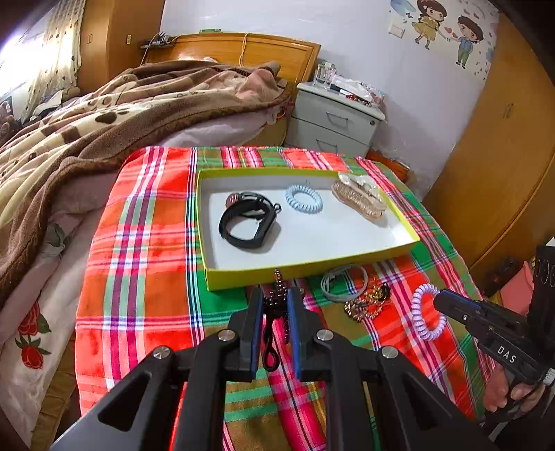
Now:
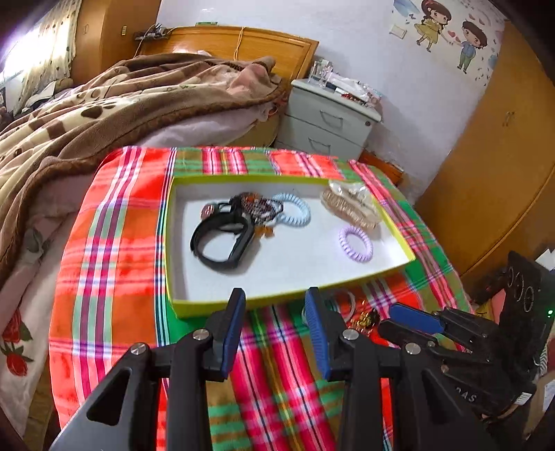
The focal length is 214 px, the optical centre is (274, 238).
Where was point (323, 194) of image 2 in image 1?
[333, 186]
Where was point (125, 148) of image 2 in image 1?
[148, 148]
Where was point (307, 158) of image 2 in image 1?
[317, 155]
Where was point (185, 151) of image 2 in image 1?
[205, 150]
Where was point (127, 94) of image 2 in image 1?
[139, 101]
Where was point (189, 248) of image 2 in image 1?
[217, 231]
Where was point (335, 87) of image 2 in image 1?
[339, 88]
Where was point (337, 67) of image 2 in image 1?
[340, 69]
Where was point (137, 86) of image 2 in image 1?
[148, 93]
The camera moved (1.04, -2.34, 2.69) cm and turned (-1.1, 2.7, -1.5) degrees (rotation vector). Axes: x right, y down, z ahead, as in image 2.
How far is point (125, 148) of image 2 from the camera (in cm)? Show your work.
In image 1: (148, 148)
Lens distortion: too large to triangulate
Depth by eye ≈ 25.4 cm
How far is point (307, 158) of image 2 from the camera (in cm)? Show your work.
In image 1: (317, 155)
Lens distortion: too large to triangulate
Depth by eye ≈ 37.8 cm
